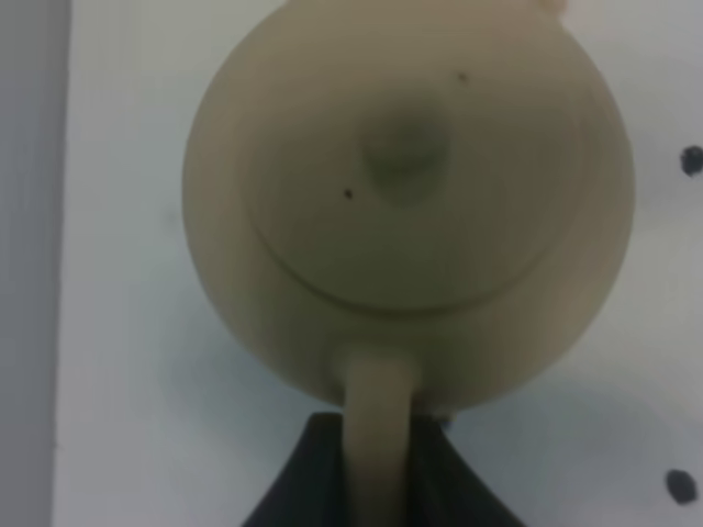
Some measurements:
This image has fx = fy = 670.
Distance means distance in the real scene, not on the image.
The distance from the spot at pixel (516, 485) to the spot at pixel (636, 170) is 4.2 inches.
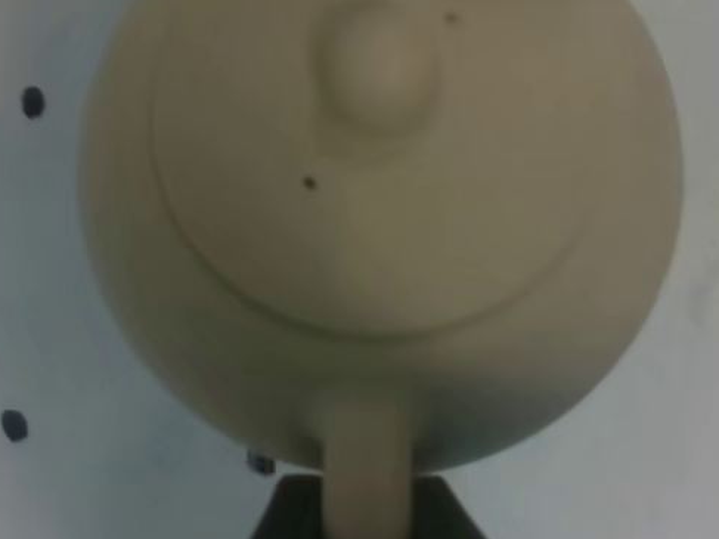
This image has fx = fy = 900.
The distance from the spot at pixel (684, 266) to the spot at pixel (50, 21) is 6.8 inches.
